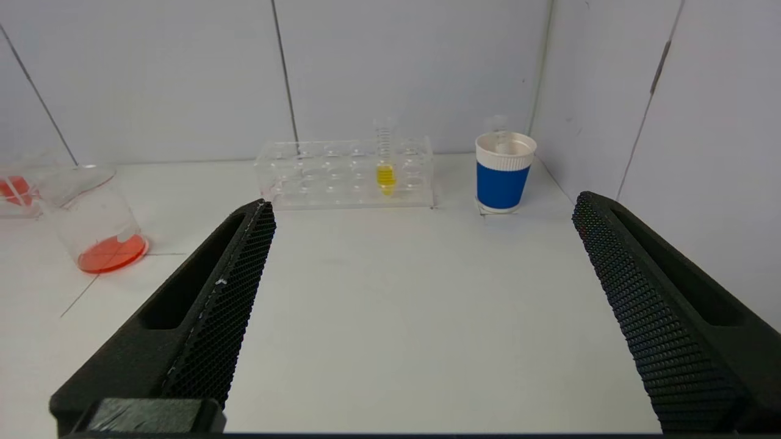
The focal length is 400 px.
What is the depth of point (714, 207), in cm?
31.3
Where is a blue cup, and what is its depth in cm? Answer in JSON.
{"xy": [503, 168], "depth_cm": 49.0}
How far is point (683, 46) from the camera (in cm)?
34.2
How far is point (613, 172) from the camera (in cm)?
44.9
